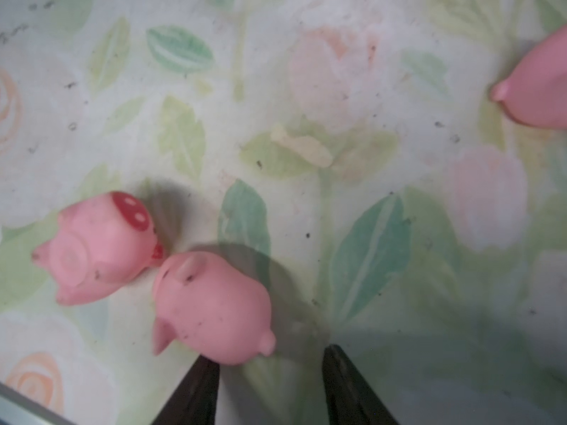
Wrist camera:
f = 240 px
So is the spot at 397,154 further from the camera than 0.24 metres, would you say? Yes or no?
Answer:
No
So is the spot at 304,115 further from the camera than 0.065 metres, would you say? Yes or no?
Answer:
Yes
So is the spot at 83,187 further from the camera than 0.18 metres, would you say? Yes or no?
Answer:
No
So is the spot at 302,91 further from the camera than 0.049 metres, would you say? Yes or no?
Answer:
Yes
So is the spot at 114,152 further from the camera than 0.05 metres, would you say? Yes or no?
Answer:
Yes
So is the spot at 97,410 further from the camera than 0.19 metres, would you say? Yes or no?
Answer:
No
